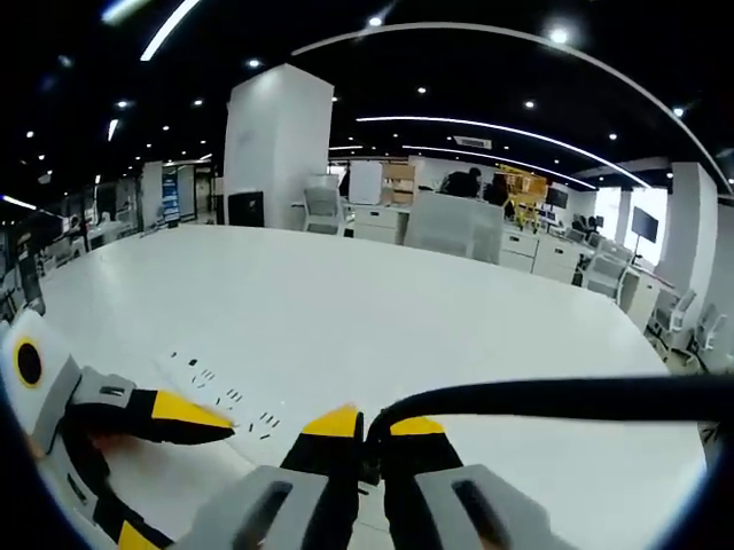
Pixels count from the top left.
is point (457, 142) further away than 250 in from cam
No
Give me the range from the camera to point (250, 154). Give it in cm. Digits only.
224.8
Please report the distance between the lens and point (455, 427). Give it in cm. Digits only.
16.1
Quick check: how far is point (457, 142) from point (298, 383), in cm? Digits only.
580.5
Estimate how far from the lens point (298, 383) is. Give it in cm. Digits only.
19.9
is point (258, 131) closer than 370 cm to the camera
Yes
